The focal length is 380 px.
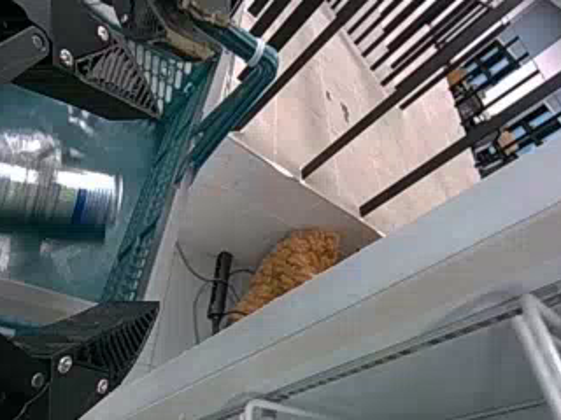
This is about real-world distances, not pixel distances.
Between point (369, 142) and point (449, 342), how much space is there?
5.516ft

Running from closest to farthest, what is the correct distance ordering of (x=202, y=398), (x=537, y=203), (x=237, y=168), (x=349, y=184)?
(x=537, y=203) → (x=202, y=398) → (x=237, y=168) → (x=349, y=184)

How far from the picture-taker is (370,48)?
3.043 m

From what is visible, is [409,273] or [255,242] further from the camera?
[255,242]

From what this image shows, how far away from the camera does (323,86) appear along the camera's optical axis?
1.894 m

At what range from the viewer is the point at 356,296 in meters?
0.265

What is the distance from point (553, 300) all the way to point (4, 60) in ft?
1.058

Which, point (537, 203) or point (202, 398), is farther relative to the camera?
point (202, 398)

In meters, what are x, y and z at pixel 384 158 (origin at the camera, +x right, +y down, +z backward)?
(0.533, -0.264, -1.930)

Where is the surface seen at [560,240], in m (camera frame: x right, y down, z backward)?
(0.158, 0.017, -0.210)

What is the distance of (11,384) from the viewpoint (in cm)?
10.1

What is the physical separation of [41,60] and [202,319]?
1.293 m

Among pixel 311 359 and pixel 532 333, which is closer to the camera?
pixel 532 333

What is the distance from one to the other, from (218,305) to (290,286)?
307 mm

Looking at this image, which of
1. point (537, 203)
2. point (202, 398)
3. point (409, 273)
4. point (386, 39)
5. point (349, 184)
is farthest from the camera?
point (386, 39)

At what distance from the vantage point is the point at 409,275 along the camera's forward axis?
0.240 metres

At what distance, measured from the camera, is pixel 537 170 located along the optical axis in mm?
202

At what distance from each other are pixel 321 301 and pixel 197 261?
1205 mm

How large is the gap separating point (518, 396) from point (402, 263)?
31.7cm

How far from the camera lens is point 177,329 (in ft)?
4.114

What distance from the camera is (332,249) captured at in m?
1.364

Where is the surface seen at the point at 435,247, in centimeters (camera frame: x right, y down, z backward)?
(9.6, 2.3, -23.3)

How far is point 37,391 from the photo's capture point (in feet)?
0.350
